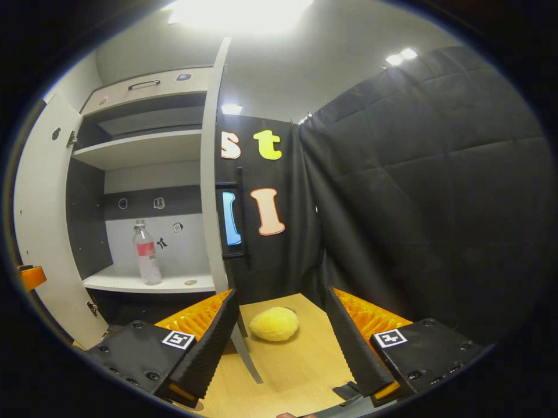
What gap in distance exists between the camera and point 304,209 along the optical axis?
1243 mm

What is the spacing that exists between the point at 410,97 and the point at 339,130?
53.0cm

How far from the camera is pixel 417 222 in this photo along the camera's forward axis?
2.021 feet

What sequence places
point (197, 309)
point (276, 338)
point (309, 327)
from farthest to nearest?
point (309, 327), point (276, 338), point (197, 309)

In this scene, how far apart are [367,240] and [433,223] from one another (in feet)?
1.29

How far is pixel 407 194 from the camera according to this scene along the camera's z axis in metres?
0.65

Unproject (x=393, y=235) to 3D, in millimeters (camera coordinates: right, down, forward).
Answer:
(521, 134, 724)

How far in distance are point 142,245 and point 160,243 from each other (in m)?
0.24

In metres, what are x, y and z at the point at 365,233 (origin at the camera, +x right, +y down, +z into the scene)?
(0.451, 0.141, 0.888)

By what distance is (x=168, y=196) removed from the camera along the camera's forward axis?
602 mm

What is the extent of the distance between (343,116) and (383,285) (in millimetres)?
1117

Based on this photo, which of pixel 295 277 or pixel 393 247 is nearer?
pixel 393 247

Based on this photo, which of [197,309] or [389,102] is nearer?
[197,309]

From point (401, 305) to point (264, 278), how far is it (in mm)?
787

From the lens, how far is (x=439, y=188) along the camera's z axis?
0.52m

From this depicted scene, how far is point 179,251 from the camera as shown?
0.61 metres

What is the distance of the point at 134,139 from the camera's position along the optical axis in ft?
0.99

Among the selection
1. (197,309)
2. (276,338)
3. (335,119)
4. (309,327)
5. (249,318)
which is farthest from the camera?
(335,119)

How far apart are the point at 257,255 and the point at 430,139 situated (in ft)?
3.61

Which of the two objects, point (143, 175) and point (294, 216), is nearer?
point (143, 175)

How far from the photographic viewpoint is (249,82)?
5.697 feet

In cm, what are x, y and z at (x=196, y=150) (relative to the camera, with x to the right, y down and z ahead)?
(-24.7, -20.2, 49.5)

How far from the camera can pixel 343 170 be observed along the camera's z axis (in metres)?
1.00
